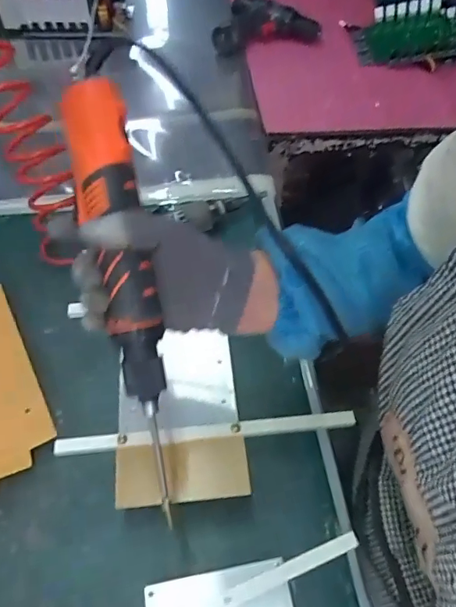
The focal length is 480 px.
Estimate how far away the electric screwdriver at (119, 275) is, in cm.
34.8
